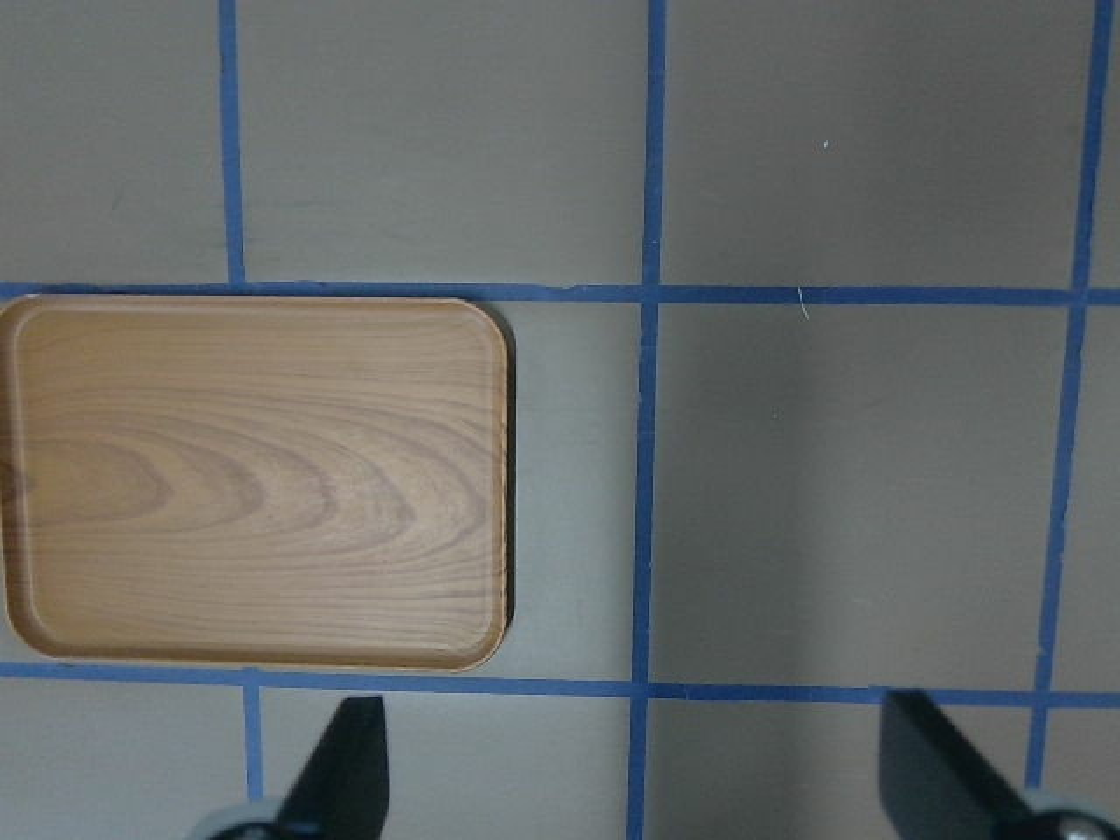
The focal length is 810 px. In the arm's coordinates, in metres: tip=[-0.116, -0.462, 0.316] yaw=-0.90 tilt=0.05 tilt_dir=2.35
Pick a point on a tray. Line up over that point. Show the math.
Tray: at (251, 480)
Where the gripper would land: (612, 458)
Gap right in the image ≈ -0.219 m
Gap up in the image ≈ -0.012 m
Image right, in the arm's axes = (cos(yaw), sin(yaw)) = (cos(-0.90), sin(-0.90)) = (0.622, -0.783)
Image up, in the arm's axes = (-sin(yaw), cos(yaw)) = (0.783, 0.622)
Move = gap right * image right + gap up * image up = -0.219 * (0.622, -0.783) + (-0.012) * (0.783, 0.622) = (-0.146, 0.164) m
Goal = tip + move = (-0.116, -0.462) + (-0.146, 0.164) = (-0.262, -0.298) m
Length of the move = sqrt((-0.146)^2 + 0.164^2) = 0.220 m
Lined up already (within 0.02 m)? 0.220 >= 0.02, so no
